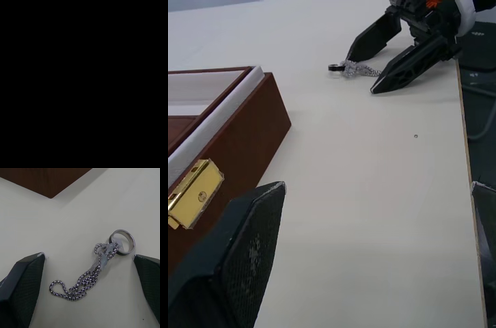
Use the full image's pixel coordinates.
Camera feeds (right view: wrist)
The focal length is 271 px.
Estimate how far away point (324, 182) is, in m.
0.184
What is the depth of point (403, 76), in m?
0.244
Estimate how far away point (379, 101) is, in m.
0.244
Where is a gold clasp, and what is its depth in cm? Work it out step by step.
Location: (192, 199)
Endpoints: (171, 225), (213, 162)
Apparent span = sqrt((213 - 171)**2 + (225 - 162)**2) = 76 px
Actual span ~ 3.7 cm
Distance = focal length * actual span / apparent span = 271 * 3.7 / 76 = 13.2 cm
